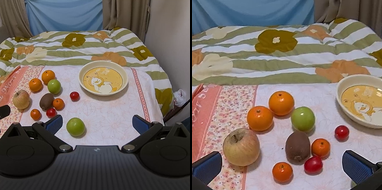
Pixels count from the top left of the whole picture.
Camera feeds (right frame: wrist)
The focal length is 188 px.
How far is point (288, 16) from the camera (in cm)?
149.6
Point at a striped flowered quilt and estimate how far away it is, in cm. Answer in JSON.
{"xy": [260, 56], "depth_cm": 100.3}
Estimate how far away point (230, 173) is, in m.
0.341
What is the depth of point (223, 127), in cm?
42.9
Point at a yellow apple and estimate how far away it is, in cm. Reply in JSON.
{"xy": [241, 147], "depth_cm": 31.7}
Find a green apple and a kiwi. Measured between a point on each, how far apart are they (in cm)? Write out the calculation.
Green apple: at (303, 119), depth ≈ 38.3 cm
Kiwi: at (298, 147), depth ≈ 34.4 cm
Offset across the image ≈ 5.2 cm
Depth offset = 38.3 - 34.4 = 3.9 cm
Distance = sqrt(offset across the image^2 + depth offset^2) = sqrt(5.2^2 + 3.9^2) = 6.5 cm
